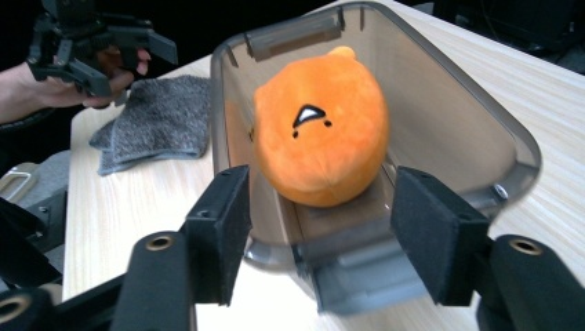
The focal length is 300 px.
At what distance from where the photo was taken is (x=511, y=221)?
252 mm

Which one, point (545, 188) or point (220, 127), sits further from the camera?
point (545, 188)

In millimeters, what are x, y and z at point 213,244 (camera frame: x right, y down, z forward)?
(-19, 19, 71)

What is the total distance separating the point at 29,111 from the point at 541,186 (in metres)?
0.585

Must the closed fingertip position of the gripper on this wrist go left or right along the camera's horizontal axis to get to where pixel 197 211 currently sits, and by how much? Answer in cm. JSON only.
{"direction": "left", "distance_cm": 3.2}

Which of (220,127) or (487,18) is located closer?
(220,127)

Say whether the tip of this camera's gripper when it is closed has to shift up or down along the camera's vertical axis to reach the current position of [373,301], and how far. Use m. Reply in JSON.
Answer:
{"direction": "down", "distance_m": 0.054}

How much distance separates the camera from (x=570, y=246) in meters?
0.231

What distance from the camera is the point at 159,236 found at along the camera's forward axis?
0.225 ft

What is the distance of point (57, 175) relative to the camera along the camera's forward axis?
149.2 cm

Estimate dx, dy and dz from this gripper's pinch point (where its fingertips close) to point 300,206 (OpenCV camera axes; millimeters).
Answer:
(-1, 34, 189)

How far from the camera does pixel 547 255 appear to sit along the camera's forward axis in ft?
0.205

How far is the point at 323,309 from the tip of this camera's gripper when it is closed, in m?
0.061

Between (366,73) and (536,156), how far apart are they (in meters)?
0.143

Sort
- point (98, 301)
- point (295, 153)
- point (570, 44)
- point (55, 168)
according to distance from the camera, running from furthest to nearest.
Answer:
1. point (55, 168)
2. point (570, 44)
3. point (295, 153)
4. point (98, 301)

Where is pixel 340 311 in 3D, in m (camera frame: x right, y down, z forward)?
(0.021, 0.064, 0.132)

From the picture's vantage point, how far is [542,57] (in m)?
1.380

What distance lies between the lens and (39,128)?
1.212 meters

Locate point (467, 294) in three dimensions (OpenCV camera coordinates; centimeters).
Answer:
(4.4, 3.2, 7.5)

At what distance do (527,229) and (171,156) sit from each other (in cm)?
38.1

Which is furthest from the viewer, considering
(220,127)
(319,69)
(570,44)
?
(570,44)

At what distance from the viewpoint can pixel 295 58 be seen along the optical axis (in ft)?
1.014

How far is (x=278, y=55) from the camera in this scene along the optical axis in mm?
302

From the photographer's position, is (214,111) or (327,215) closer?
(214,111)

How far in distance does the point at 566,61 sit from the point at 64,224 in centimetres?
229.5

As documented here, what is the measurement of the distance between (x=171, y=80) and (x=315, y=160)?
32.2cm

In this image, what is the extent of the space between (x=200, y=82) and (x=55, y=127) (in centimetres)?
116.0
